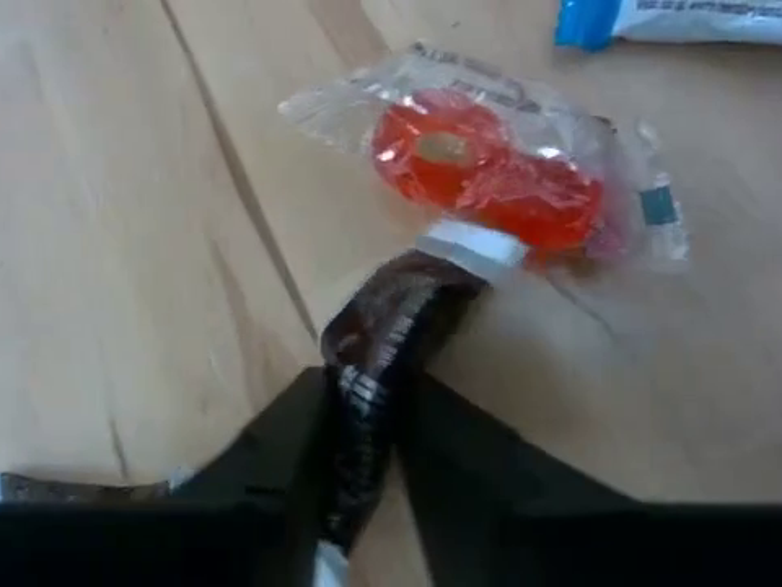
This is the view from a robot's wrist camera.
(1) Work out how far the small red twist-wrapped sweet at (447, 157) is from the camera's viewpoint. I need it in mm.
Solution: 100 millimeters.
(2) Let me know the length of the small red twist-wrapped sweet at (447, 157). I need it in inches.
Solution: 1.8 inches.
